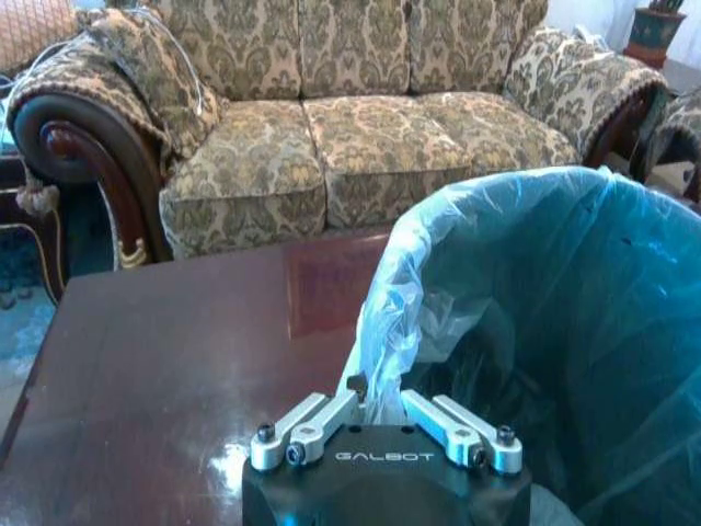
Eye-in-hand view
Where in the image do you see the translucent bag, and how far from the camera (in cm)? [438, 252], 24 cm
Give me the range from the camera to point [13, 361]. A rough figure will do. Point [13, 361] lies at roughly 120 cm from the camera.
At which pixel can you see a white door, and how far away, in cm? I can't answer that: there isn't a white door in the photo.
